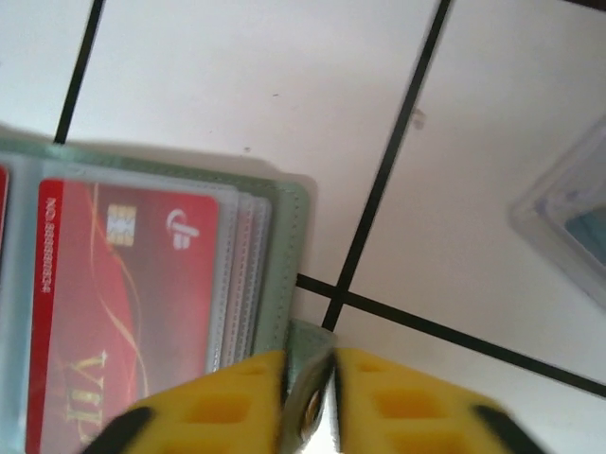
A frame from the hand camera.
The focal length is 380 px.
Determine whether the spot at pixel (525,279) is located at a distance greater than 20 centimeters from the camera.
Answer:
No.
